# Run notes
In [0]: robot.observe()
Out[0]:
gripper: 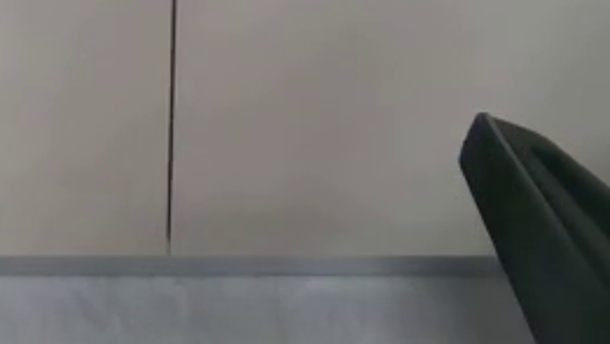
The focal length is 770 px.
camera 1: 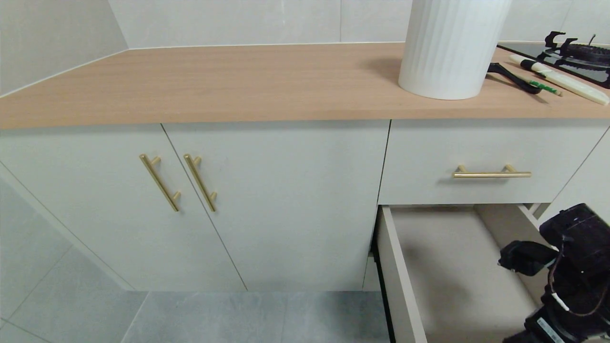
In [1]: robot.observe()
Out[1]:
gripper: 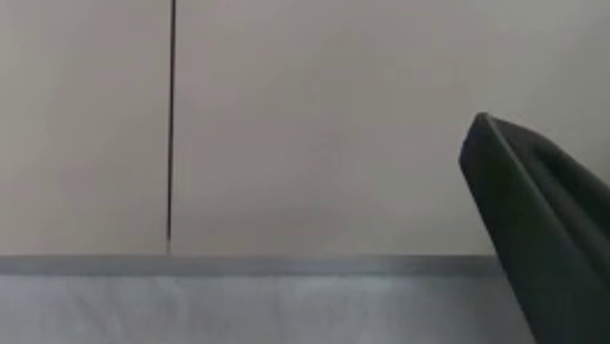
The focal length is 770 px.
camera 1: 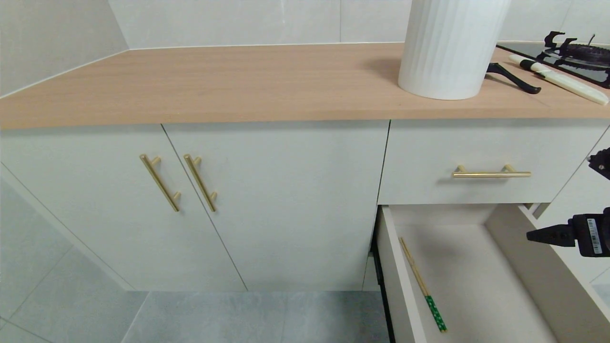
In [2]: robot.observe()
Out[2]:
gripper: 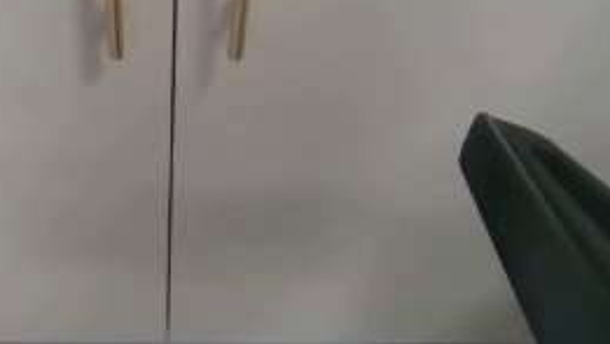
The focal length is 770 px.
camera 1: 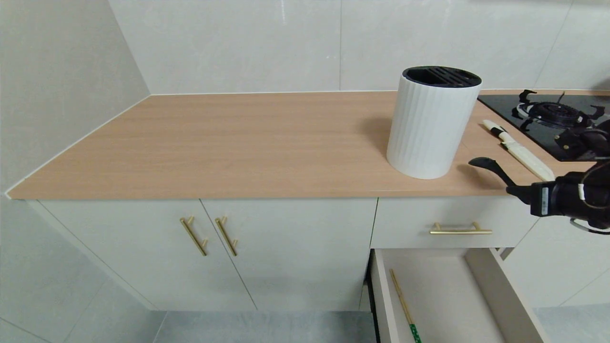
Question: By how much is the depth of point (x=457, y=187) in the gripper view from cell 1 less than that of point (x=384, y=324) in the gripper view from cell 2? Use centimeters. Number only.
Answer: 15.0

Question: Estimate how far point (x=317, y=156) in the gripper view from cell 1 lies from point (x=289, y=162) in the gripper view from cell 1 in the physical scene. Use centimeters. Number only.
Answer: 2.3

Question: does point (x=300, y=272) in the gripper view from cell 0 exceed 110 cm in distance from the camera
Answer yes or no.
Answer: no

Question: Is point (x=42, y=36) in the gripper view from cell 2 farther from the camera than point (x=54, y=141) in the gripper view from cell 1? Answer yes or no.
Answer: no

